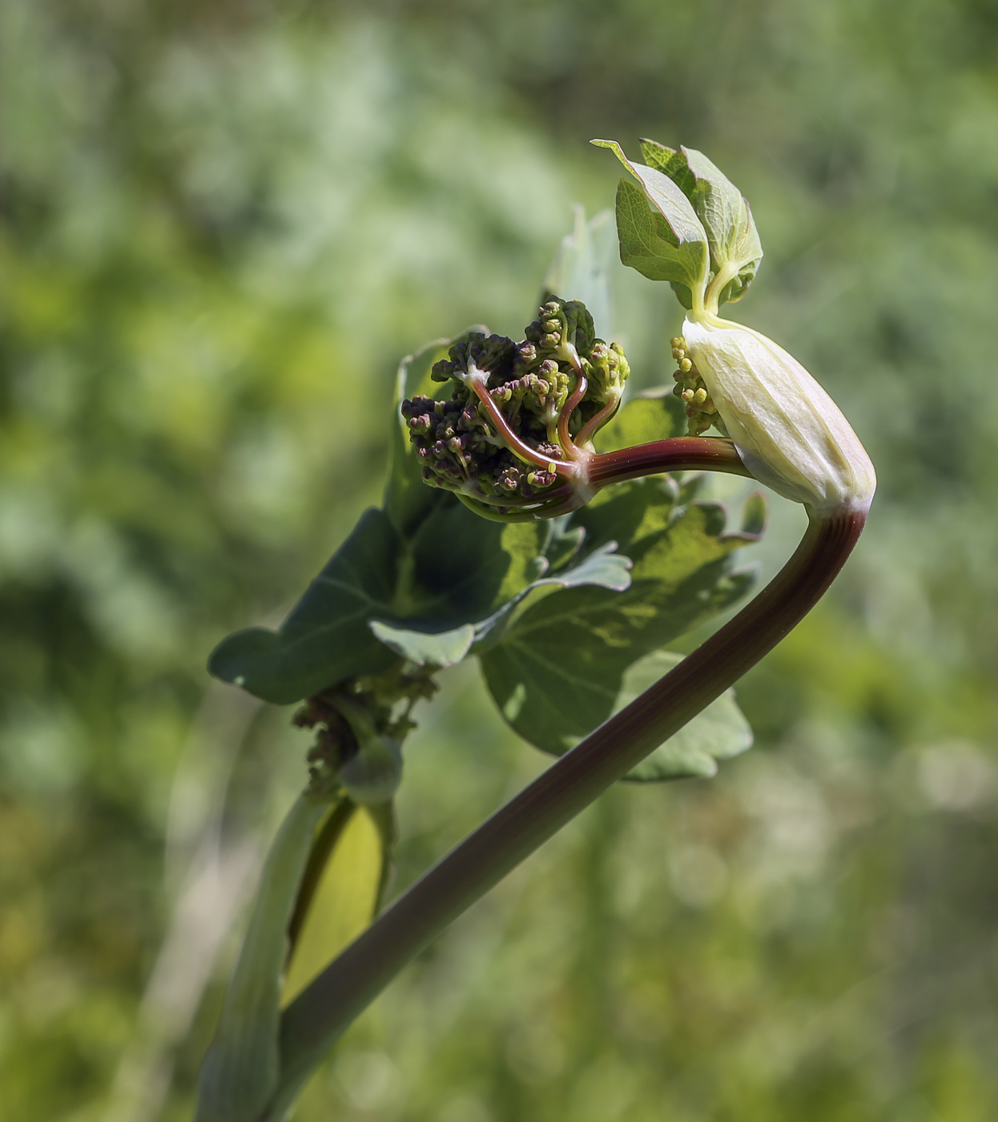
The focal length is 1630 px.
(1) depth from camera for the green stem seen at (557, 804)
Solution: 189 millimetres.
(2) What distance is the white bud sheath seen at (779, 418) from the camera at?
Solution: 172 millimetres.
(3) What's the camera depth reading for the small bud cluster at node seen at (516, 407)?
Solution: 176 millimetres.
